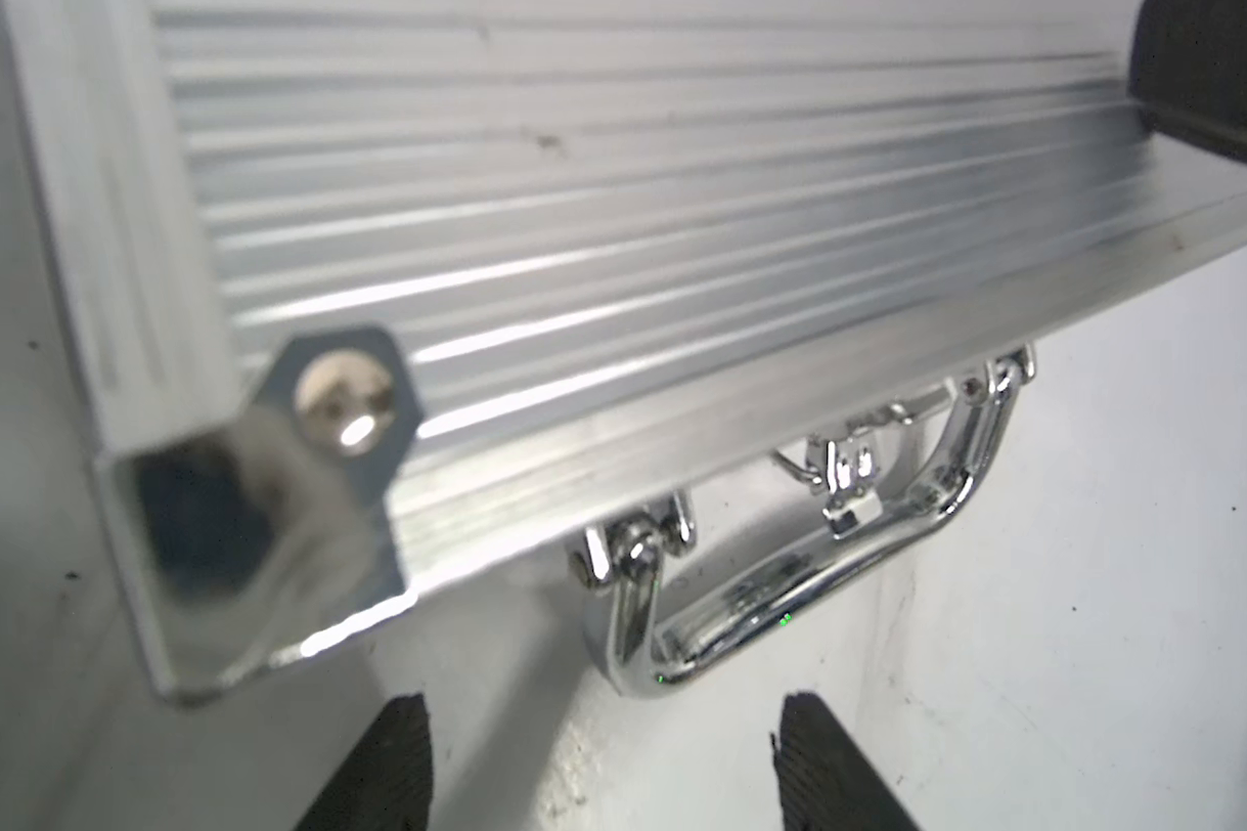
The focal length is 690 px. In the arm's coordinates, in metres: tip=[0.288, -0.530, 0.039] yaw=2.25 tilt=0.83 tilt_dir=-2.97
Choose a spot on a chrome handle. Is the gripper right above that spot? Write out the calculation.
Chrome handle: pixel (793, 600)
Going straight down, the gripper lands at: (527, 692)
Gap right in the picture ≈ 0.056 m
Gap up in the picture ≈ 0.011 m
Picture right, in the arm's axes = (cos(yaw), sin(yaw)) = (cos(2.25), sin(2.25)) = (-0.628, 0.778)
Picture up, in the arm's axes = (-sin(yaw), cos(yaw)) = (-0.778, -0.628)
Move = gap right × picture right + gap up × picture up = 0.056 × (-0.628, 0.778) + 0.011 × (-0.778, -0.628) = (-0.044, 0.037) m
Target = tip + move = (0.288, -0.530) + (-0.044, 0.037) = (0.244, -0.493) m
Length of the move = √((-0.044)² + 0.037²) = 0.057 m
Lined up (within 0.02 m)? 0.057 ≥ 0.02, so no
